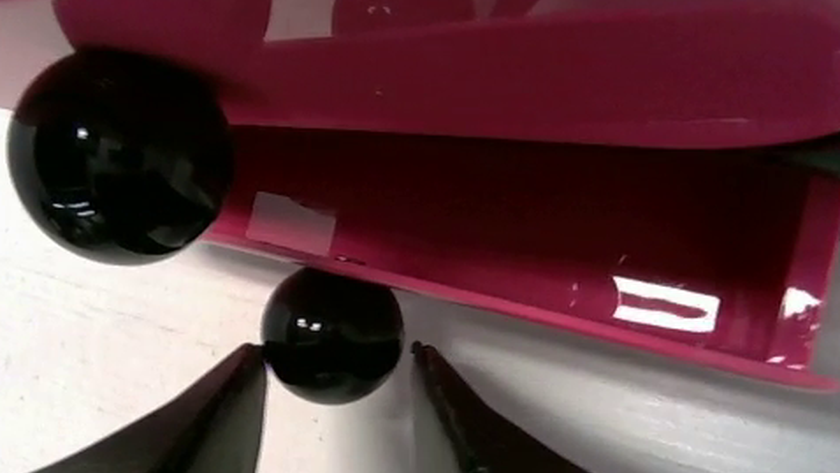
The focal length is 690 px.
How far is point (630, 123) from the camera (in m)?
0.079
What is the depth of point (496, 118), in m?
0.088
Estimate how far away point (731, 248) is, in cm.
12.8
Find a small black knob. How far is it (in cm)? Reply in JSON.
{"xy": [118, 145], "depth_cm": 9.3}
